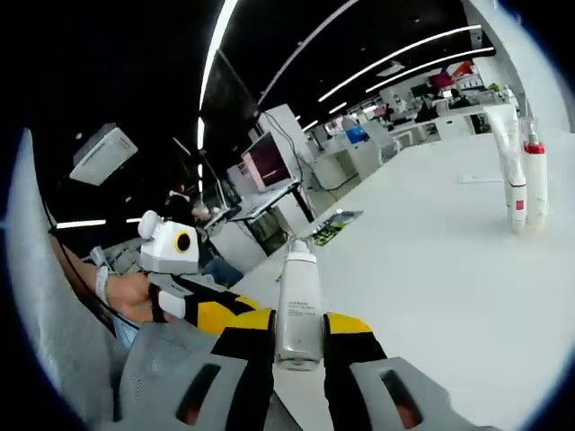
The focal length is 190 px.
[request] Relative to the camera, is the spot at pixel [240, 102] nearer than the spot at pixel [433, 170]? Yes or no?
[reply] No.
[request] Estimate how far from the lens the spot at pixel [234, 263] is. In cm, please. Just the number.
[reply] 173.6
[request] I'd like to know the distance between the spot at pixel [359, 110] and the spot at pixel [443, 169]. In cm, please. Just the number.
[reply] 564.5
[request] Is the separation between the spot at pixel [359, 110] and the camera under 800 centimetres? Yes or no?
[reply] Yes.
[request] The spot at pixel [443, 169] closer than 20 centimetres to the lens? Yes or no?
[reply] No.
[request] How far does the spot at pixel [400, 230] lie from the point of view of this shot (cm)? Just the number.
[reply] 34.3
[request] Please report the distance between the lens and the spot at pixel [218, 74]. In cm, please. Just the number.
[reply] 51.5
